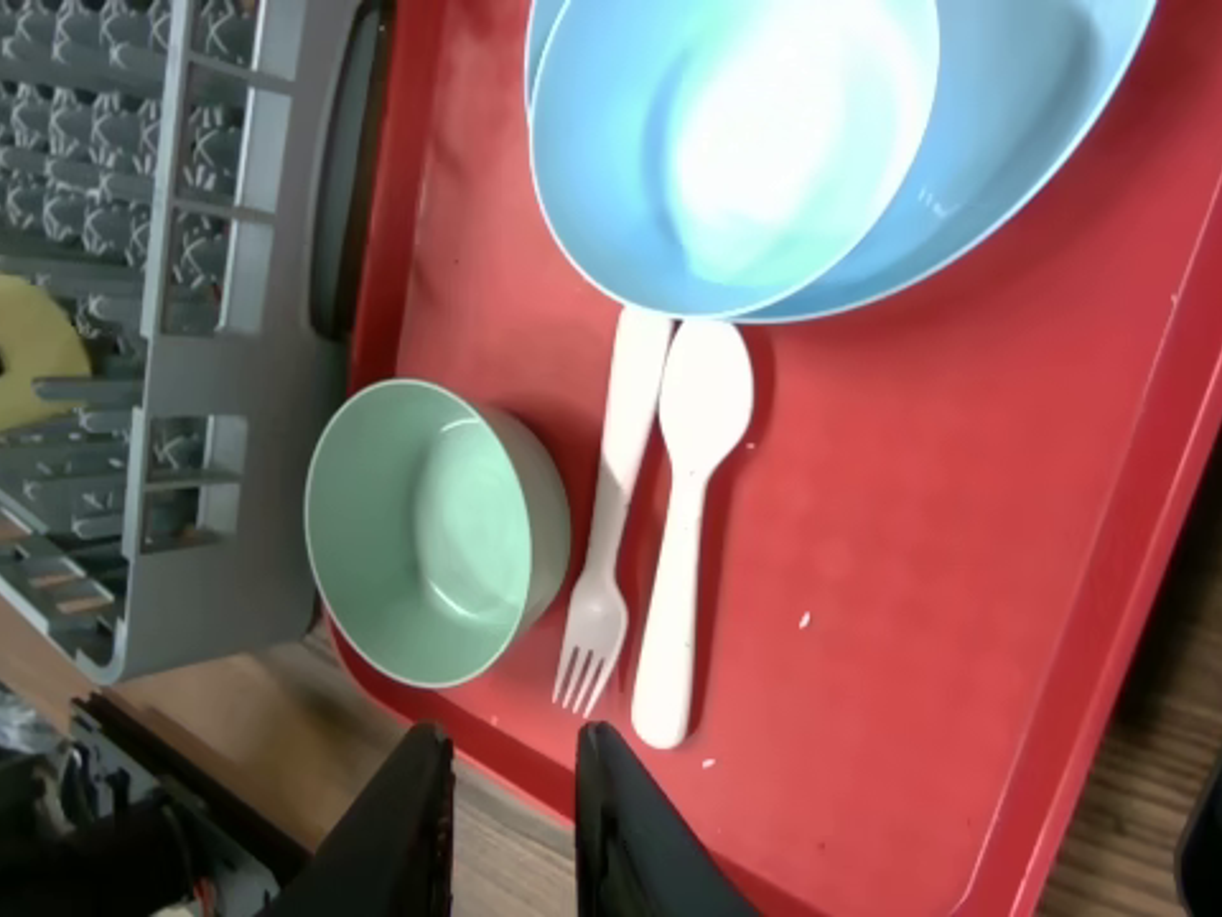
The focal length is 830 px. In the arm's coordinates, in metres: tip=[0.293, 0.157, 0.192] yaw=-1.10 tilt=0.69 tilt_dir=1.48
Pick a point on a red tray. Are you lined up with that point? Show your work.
Red tray: at (927, 587)
Spot straight below the gripper: (880, 527)
Gap right in the image ≈ 0.014 m
Gap up in the image ≈ -0.017 m
Image right, in the arm's axes = (cos(yaw), sin(yaw)) = (cos(-1.10), sin(-1.10)) = (0.454, -0.891)
Image up, in the arm's axes = (-sin(yaw), cos(yaw)) = (0.891, 0.454)
Move = gap right × image right + gap up × image up = 0.014 × (0.454, -0.891) + (-0.017) × (0.891, 0.454) = (-0.009, -0.020) m
Goal = tip + move = (0.293, 0.157) + (-0.009, -0.020) = (0.284, 0.137) m
Length of the move = √((-0.009)² + (-0.020)²) = 0.022 m
Lined up (within 0.02 m)? 0.022 ≥ 0.02, so no
